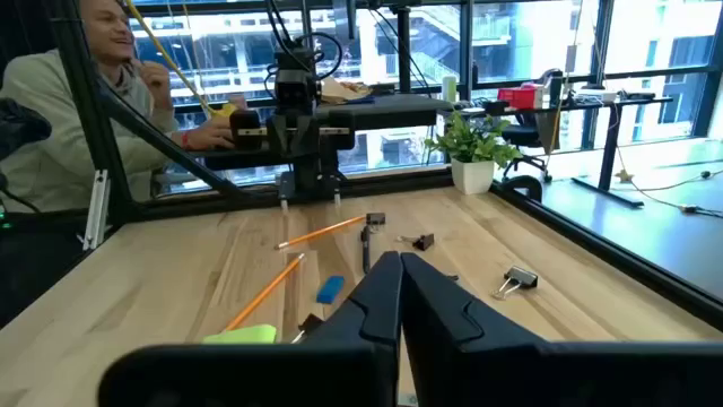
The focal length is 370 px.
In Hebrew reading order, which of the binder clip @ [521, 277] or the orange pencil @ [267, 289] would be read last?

the orange pencil

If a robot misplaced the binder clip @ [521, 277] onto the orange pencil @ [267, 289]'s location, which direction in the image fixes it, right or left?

right

